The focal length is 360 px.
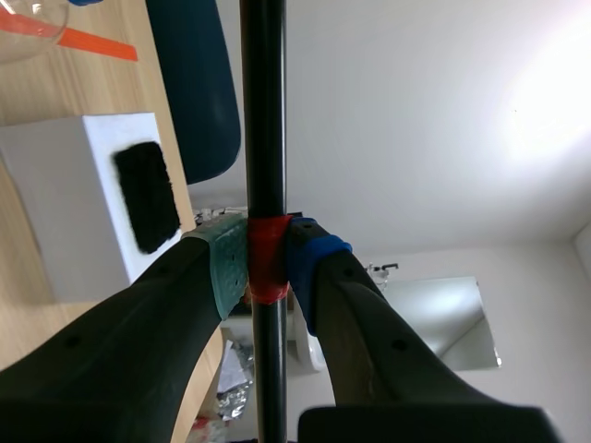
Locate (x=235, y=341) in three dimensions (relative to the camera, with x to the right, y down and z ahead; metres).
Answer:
(-0.426, 0.778, 2.309)

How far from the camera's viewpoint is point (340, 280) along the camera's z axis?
0.085m

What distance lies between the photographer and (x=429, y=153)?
1671 mm

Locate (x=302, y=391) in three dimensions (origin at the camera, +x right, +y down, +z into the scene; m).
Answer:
(0.006, 1.075, 2.241)

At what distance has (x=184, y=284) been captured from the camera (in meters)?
0.083

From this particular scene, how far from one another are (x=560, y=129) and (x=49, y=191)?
1947mm

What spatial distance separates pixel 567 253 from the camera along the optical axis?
238.5cm

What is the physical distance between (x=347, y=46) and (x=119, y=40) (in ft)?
3.315

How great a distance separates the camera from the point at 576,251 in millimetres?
2377

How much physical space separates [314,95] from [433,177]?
0.763 meters

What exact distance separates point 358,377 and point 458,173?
1893 mm

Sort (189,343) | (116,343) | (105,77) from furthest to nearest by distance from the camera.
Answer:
(105,77), (189,343), (116,343)

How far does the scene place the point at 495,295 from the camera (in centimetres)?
231.9

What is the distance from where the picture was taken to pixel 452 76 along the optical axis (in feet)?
4.541

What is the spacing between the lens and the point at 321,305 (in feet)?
0.303

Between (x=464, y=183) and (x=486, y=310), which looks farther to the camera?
(x=486, y=310)

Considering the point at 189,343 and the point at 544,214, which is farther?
the point at 544,214

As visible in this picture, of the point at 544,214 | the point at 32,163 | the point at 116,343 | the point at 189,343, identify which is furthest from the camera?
the point at 544,214

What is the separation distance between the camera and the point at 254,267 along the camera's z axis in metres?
0.113

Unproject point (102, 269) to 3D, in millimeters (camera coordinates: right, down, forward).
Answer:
(-168, 42, 303)

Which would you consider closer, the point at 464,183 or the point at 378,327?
the point at 378,327

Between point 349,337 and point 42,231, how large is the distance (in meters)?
0.320

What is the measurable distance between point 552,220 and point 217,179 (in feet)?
6.401
